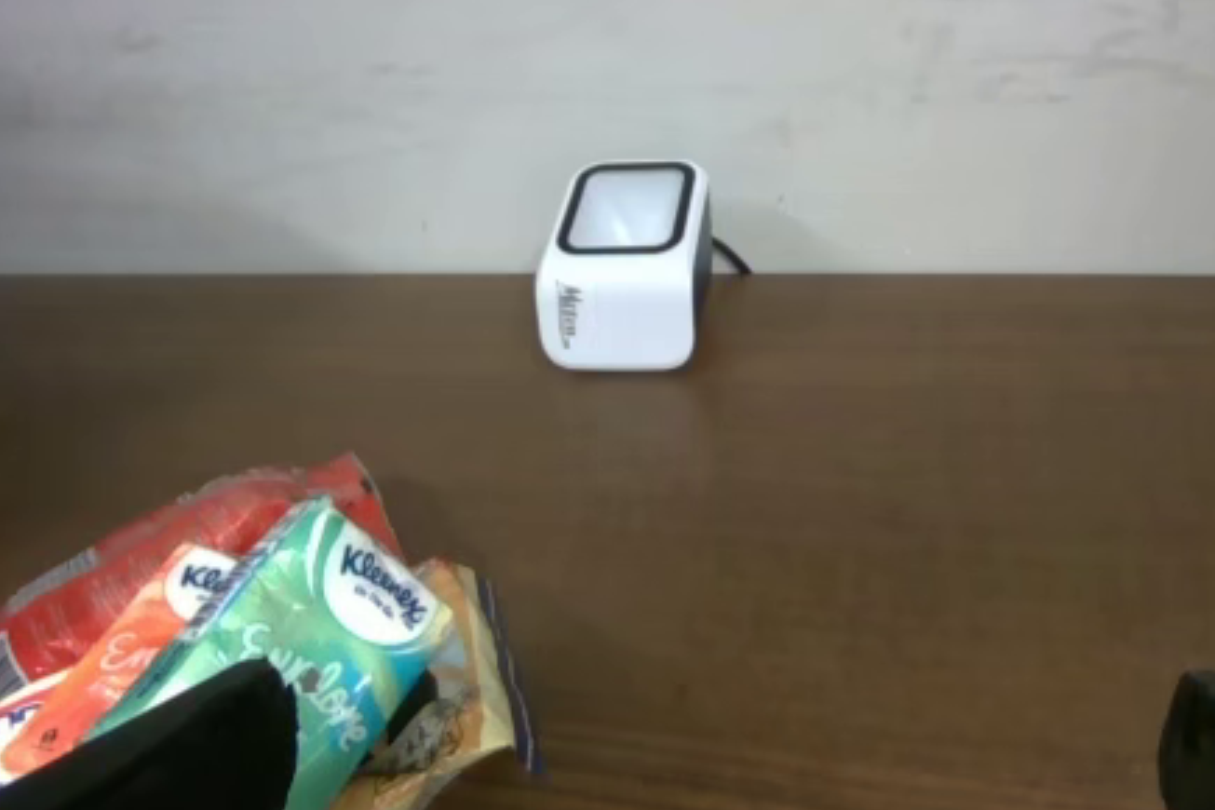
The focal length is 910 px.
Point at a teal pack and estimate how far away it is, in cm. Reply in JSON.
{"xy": [325, 610], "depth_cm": 23.4}
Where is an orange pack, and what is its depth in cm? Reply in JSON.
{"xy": [146, 618], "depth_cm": 25.3}
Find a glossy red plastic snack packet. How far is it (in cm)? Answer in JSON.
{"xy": [40, 632], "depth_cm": 30.3}
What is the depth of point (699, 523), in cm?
40.0
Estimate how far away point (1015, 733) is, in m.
0.292
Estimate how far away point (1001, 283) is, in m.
0.599
